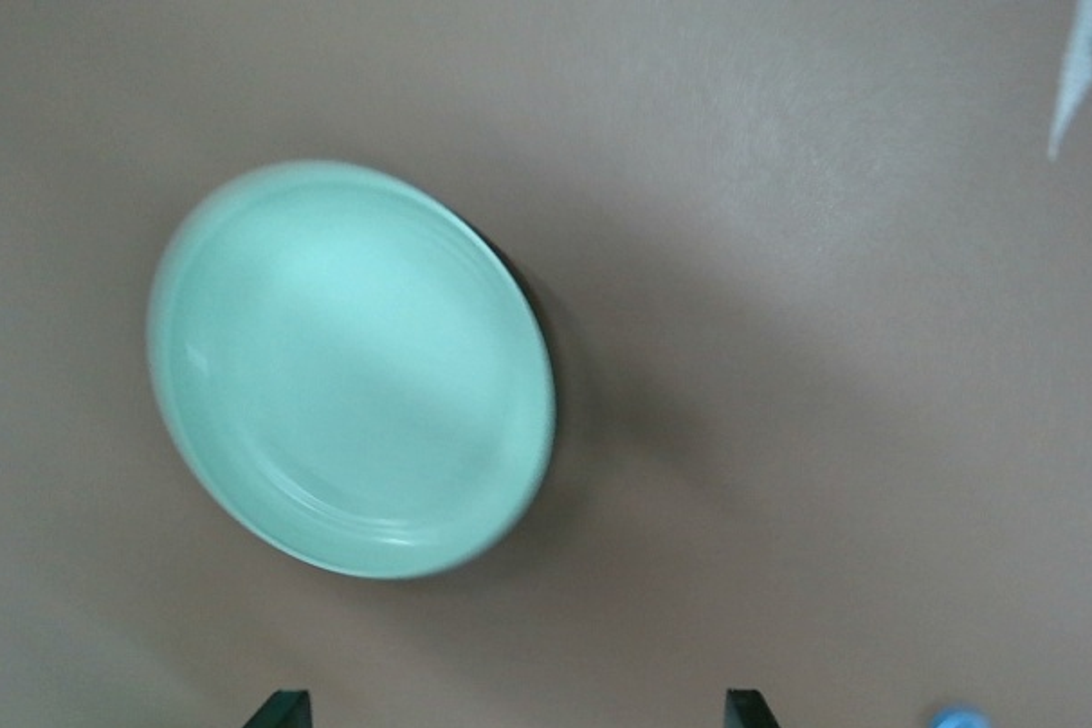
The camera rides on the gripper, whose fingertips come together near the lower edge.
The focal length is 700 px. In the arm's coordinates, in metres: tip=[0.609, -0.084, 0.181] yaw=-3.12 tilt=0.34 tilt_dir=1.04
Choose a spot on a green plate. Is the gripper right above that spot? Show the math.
Green plate: pixel (352, 364)
Spot straight below the gripper: (612, 427)
Offset right in the picture ≈ -0.128 m
Offset up in the picture ≈ 0.029 m
Picture right, in the arm's axes = (cos(yaw), sin(yaw)) = (cos(-3.12), sin(-3.12)) = (-1.000, -0.022)
Picture up, in the arm's axes = (-sin(yaw), cos(yaw)) = (0.022, -1.000)
Move = offset right × picture right + offset up × picture up = -0.128 × (-1.000, -0.022) + 0.029 × (0.022, -1.000) = (0.129, -0.026) m
New position = tip + move = (0.609, -0.084) + (0.129, -0.026) = (0.738, -0.110) m
Length of the move = √(0.129² + (-0.026)²) = 0.132 m
Lined up (within 0.02 m)? 0.132 ≥ 0.02, so no
